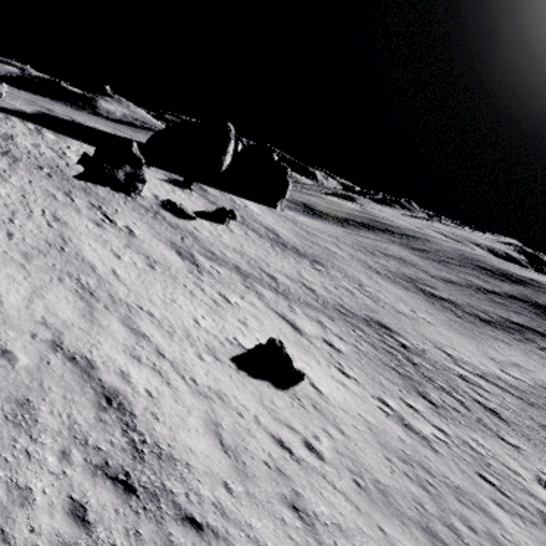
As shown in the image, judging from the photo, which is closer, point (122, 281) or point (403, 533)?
point (403, 533)

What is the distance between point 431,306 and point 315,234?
17081 mm

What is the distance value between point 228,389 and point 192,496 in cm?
454

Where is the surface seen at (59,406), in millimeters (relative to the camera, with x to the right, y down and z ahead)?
(-4127, 2574, 8857)

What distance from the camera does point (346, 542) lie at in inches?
388

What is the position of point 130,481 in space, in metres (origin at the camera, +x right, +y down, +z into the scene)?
(-2.53, 3.67, 8.18)

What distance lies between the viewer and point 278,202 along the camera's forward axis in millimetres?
60461

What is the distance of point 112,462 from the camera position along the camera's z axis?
27.4 feet

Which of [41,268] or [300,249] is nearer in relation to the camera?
[41,268]

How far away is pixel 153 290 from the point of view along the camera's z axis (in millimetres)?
16746

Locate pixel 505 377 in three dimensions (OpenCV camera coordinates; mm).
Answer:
(14720, 6660, 31133)

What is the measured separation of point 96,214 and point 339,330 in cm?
1346

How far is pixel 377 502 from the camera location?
11.8m

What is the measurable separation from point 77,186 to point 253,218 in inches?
946

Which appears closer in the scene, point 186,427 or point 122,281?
point 186,427

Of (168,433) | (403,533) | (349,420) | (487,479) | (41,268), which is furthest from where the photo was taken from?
(487,479)

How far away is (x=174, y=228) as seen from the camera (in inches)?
1051

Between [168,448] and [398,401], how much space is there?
39.9 feet

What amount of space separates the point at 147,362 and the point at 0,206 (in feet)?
29.8

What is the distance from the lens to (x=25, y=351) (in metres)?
9.79

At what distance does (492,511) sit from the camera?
14.4 m

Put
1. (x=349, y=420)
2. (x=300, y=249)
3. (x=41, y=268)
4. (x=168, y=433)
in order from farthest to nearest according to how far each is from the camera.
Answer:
(x=300, y=249) → (x=349, y=420) → (x=41, y=268) → (x=168, y=433)

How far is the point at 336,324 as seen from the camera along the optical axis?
25794mm
